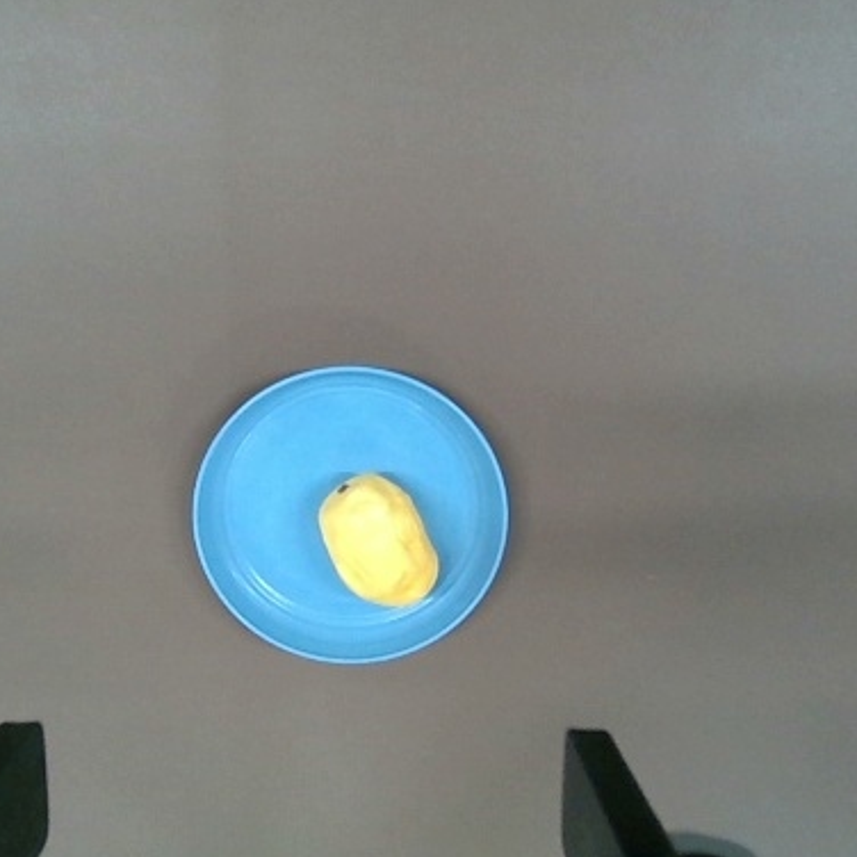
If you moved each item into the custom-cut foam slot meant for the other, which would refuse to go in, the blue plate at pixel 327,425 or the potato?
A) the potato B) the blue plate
B)
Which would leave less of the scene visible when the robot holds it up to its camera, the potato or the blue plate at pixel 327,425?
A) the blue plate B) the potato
A)
